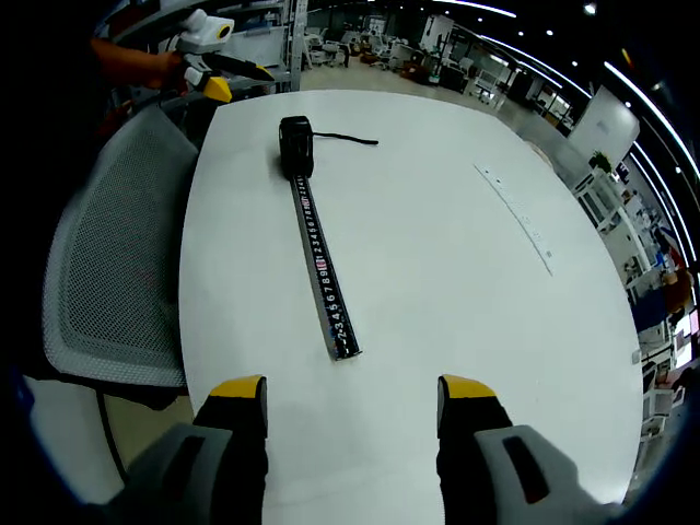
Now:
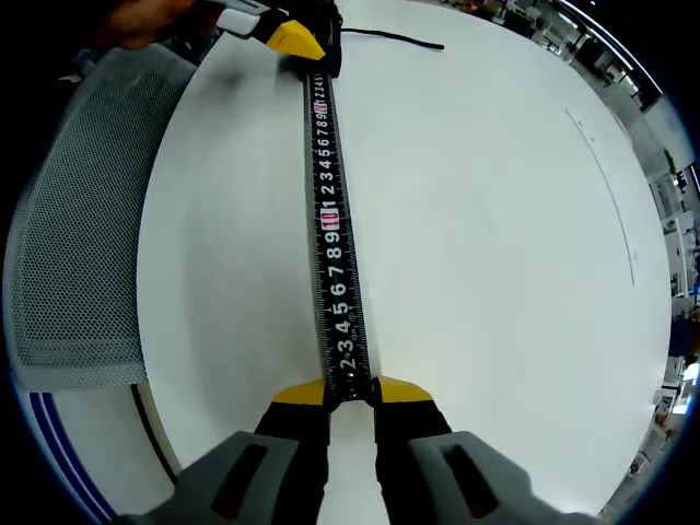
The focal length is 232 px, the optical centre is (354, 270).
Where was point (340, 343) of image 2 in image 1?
[336, 325]
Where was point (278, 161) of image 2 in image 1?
[284, 236]
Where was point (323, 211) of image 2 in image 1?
[317, 261]
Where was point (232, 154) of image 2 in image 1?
[252, 231]
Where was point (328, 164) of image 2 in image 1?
[315, 236]
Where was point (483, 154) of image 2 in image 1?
[404, 221]
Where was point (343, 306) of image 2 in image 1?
[335, 306]
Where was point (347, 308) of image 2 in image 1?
[337, 307]
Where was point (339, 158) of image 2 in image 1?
[321, 233]
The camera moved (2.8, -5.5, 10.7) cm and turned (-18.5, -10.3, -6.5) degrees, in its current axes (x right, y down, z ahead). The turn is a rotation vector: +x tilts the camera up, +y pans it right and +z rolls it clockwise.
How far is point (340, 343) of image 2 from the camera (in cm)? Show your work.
Match in image 1: (336, 325)
Lens distortion: small
With the camera's turn undone = (336, 325) rotated by (18.5, 10.3, 6.5) degrees = (376, 249)
Disparity in y = 249 - 343 = -94 px
Pixels from centre = 249 - 270 = -21 px
Depth = (focal length × move down - pixels from centre × move ahead) / disparity = (232 × (-5.5) - (-21) × 10.7) / (-94) = (-1276 - (-224.7)) / (-94) = -1051.3 / (-94) = 11.2 cm
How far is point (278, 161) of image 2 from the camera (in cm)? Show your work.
Match in image 1: (284, 236)
Lens distortion: too large to triangulate
Depth by eye ≈ 14.9 cm
